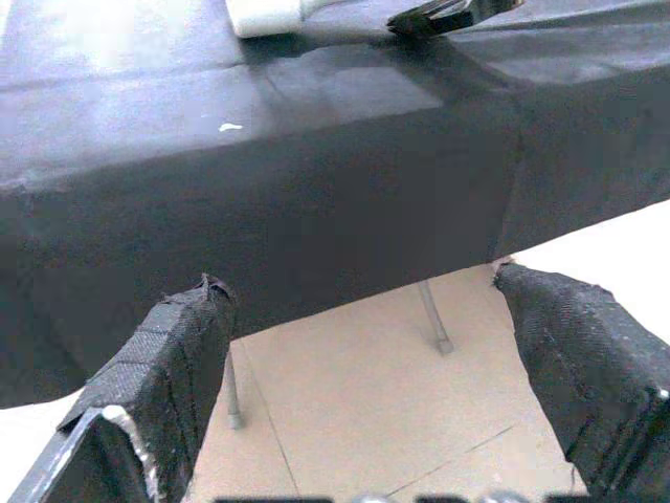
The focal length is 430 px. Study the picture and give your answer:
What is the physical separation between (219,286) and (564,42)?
1.171 ft

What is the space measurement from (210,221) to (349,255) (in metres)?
0.100

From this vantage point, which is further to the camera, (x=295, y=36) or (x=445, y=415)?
(x=445, y=415)

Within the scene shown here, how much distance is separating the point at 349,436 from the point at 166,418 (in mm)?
762

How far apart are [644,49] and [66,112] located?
0.418 metres

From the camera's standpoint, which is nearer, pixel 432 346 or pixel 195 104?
pixel 195 104

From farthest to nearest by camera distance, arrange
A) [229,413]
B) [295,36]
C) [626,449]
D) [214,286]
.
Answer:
[229,413], [295,36], [214,286], [626,449]

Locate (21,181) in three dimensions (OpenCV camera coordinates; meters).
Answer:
(-0.159, -0.035, 0.211)

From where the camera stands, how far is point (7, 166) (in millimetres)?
217

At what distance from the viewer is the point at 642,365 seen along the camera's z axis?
62 millimetres

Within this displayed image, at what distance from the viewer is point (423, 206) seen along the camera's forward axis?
11.56 inches

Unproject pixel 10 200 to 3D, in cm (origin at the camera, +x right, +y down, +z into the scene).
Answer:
(-16.4, -2.6, 21.0)

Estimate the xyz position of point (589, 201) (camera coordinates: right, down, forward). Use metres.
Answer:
(0.217, -0.042, 0.355)

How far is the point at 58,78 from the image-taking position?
0.270 m

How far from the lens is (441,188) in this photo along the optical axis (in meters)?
0.288

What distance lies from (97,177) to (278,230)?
103 millimetres

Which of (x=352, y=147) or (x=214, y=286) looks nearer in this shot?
(x=214, y=286)

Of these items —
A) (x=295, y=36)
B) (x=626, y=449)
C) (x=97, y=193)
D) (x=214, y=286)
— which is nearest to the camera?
(x=626, y=449)

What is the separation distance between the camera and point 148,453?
65 mm

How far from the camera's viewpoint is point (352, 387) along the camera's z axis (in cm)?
81.2

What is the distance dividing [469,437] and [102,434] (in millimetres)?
833

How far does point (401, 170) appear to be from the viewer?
10.48 inches

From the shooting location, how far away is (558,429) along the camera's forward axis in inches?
3.20
